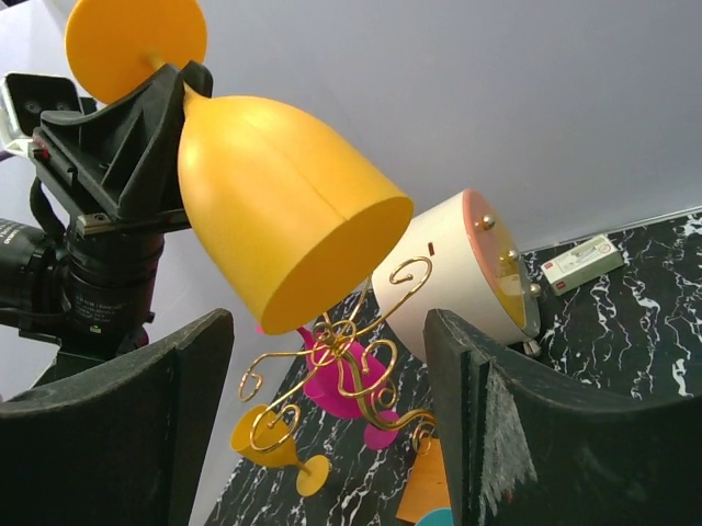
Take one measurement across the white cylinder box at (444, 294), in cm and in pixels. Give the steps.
Real size ≈ 22.5 cm
Endpoints: (389, 325), (519, 252)
Size in pixels = √((519 - 389)² + (325 - 252)²) = 149 px
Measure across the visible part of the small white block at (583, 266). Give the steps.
Real size ≈ 5.9 cm
Endpoints: (574, 248), (590, 280)
Size in pixels = √((590 - 574)² + (280 - 248)²) = 36 px
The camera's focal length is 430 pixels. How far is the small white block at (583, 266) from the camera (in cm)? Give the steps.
Depth = focal length × real size / size in pixels = 430 × 5.9 / 36 = 70.5 cm
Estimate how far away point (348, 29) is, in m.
0.721
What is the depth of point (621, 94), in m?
0.627
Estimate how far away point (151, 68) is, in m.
0.224
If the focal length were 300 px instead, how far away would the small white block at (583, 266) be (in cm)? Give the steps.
Depth = focal length × real size / size in pixels = 300 × 5.9 / 36 = 49.2 cm
